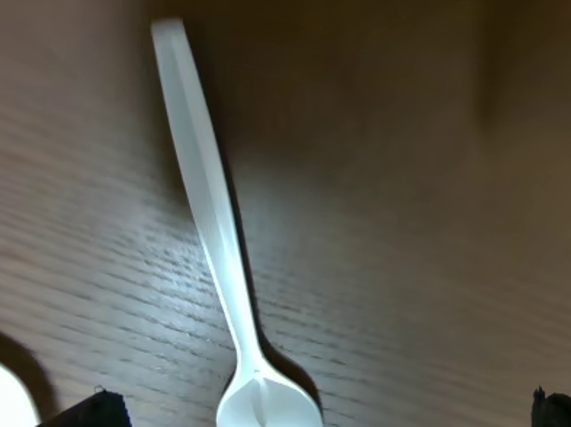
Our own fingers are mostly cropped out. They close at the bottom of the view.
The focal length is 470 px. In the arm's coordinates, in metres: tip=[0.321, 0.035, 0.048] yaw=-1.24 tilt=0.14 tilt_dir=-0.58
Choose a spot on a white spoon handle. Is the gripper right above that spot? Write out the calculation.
White spoon handle: pixel (188, 114)
Going straight down, the gripper lands at: (303, 286)
Error right in the image ≈ -0.031 m
Error up in the image ≈ 0.054 m
Image right, in the arm's axes = (cos(yaw), sin(yaw)) = (cos(-1.24), sin(-1.24)) = (0.325, -0.946)
Image up, in the arm's axes = (-sin(yaw), cos(yaw)) = (0.946, 0.325)
Move = error right × image right + error up × image up = -0.031 × (0.325, -0.946) + 0.054 × (0.946, 0.325) = (0.041, 0.047) m
Goal = tip + move = (0.321, 0.035) + (0.041, 0.047) = (0.362, 0.082) m
Length of the move = √(0.041² + 0.047²) = 0.062 m
Lined up (within 0.02 m)? 0.062 ≥ 0.02, so no
